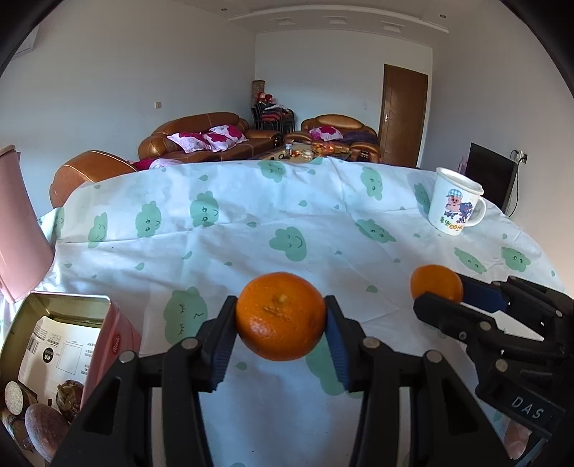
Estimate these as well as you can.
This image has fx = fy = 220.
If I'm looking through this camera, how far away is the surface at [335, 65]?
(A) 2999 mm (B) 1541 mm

(A)

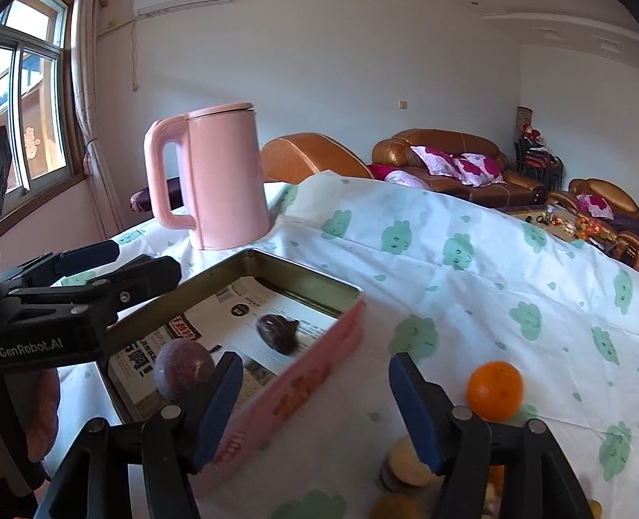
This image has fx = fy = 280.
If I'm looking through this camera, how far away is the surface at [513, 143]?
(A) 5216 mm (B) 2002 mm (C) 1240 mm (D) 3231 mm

(D)

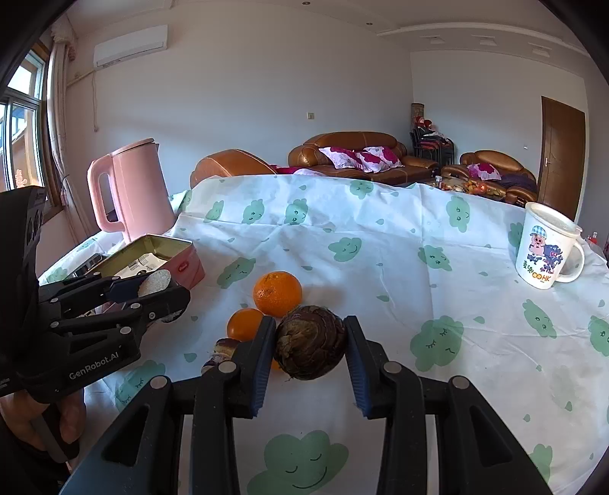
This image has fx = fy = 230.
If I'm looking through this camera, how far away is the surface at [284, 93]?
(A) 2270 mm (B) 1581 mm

(A)

